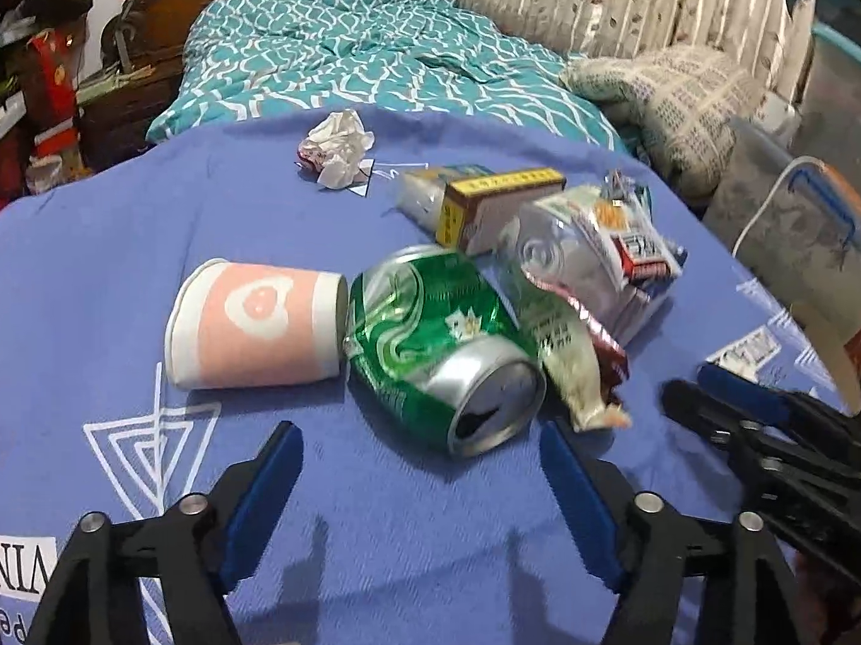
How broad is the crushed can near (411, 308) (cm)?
10.6 cm
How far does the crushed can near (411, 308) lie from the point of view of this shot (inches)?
7.4 in
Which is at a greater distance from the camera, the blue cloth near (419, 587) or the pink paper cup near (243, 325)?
The pink paper cup
